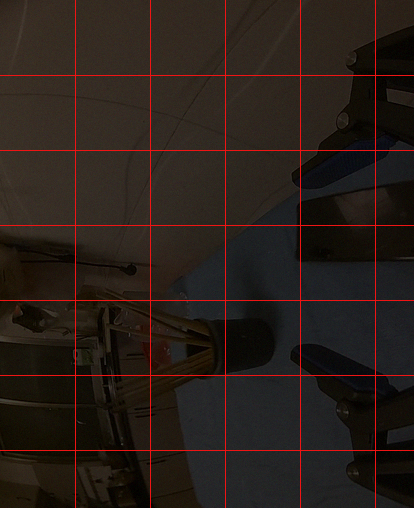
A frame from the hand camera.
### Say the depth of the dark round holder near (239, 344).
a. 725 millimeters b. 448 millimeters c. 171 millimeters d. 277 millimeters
d

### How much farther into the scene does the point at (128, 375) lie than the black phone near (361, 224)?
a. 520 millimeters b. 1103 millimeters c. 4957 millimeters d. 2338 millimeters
b

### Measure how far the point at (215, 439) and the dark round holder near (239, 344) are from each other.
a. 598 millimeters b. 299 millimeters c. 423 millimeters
b

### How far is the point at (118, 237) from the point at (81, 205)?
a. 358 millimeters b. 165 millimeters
b

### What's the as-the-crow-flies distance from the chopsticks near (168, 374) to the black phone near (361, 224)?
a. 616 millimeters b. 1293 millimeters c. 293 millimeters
c

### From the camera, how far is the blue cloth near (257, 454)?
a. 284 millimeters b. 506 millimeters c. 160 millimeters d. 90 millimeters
a

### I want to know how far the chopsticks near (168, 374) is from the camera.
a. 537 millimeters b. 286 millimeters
b

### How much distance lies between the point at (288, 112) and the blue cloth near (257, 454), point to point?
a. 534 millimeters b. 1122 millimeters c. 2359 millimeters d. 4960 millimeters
a

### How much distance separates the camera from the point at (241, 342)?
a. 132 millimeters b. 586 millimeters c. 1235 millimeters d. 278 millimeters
d

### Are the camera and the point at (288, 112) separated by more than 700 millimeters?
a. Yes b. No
b

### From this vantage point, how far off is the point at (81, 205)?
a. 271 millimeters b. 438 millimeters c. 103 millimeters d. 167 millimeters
b

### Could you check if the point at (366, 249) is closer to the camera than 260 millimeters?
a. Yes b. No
a

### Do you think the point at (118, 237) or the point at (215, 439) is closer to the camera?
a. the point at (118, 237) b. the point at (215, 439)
b

